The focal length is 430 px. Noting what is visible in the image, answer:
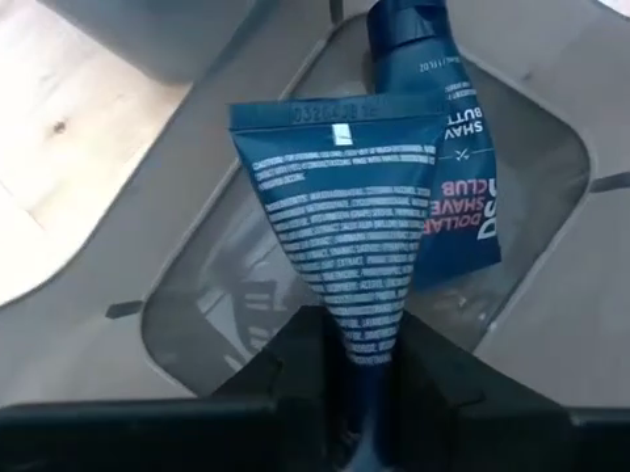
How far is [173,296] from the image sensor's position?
182 millimetres

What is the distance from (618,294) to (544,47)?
10.6 centimetres

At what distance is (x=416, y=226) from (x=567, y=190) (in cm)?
12.7

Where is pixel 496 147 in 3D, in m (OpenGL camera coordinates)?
(0.074, 0.036, -0.174)

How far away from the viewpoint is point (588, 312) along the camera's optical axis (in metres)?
0.173

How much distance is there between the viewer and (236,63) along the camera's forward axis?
0.184 metres

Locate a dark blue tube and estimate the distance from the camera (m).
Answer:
[341,197], 0.078 m

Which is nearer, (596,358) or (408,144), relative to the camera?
(408,144)

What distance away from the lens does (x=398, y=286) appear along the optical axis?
0.080 m

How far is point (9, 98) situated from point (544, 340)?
0.841ft

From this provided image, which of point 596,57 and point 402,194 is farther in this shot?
point 596,57

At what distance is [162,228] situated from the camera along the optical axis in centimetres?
18.4

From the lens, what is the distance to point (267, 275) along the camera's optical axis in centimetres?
17.6

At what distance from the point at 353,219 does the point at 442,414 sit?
0.117 feet

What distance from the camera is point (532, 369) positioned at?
17.4cm

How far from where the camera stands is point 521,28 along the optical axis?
0.177 metres

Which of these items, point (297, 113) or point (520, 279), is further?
point (520, 279)

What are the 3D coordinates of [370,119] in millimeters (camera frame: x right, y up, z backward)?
(10, 22, -81)
